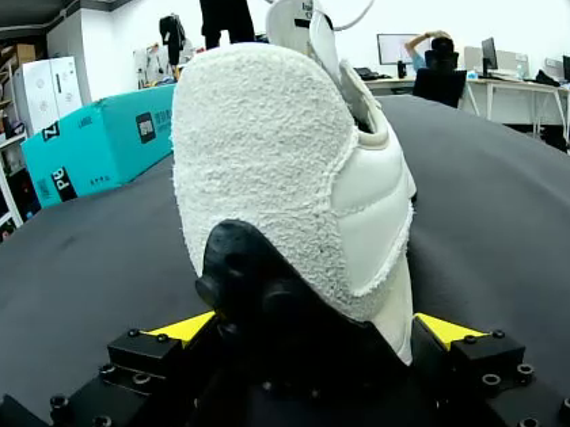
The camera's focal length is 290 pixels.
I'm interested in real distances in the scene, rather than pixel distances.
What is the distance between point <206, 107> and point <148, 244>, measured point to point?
about 7.9 inches

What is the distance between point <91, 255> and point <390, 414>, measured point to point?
about 10.9 inches

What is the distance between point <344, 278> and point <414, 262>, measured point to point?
about 3.9 inches

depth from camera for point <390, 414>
about 3.0 inches

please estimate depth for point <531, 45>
about 87.4 inches

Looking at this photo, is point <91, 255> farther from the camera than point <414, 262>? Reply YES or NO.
YES

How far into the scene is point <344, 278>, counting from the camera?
about 2.9 inches

